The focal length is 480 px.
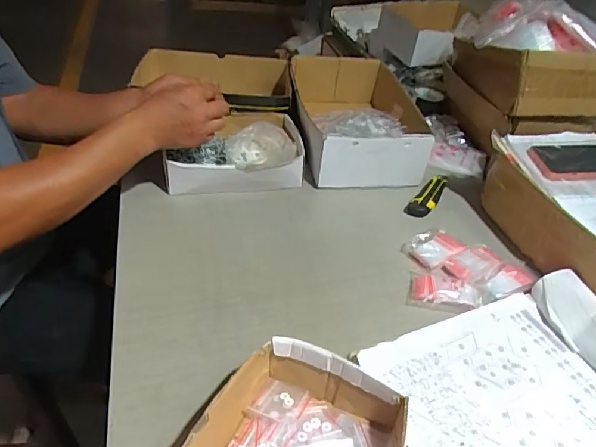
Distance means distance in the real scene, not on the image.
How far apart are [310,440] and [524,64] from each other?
68.9 centimetres

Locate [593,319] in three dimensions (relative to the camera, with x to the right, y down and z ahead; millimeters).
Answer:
(377, 122, 583)

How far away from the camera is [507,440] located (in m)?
0.496

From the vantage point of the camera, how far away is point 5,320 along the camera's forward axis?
0.767 meters

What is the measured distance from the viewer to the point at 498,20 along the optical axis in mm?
866

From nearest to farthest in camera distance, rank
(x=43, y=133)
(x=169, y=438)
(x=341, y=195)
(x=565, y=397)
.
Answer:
(x=169, y=438) < (x=565, y=397) < (x=341, y=195) < (x=43, y=133)

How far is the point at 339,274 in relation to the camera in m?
0.672

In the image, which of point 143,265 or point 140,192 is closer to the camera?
point 143,265

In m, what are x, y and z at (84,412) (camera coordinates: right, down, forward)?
(-0.530, 0.472, 1.220)

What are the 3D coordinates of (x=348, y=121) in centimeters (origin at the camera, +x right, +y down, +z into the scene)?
(9.4, -19.0, 88.0)

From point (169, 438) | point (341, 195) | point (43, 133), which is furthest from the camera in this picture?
point (43, 133)

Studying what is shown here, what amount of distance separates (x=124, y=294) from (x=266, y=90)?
0.534 m

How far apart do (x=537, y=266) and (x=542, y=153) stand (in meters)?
0.178

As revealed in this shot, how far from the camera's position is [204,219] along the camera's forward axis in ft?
2.492

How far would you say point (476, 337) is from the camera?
59.3 cm

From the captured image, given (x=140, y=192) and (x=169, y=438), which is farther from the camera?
(x=140, y=192)

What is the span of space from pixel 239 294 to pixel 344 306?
0.143 meters

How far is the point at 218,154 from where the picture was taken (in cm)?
82.0

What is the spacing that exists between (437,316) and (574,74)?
51.0cm

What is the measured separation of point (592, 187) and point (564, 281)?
0.572 feet

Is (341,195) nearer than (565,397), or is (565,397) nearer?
(565,397)

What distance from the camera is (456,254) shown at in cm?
69.7

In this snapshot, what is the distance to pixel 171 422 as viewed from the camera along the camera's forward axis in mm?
500
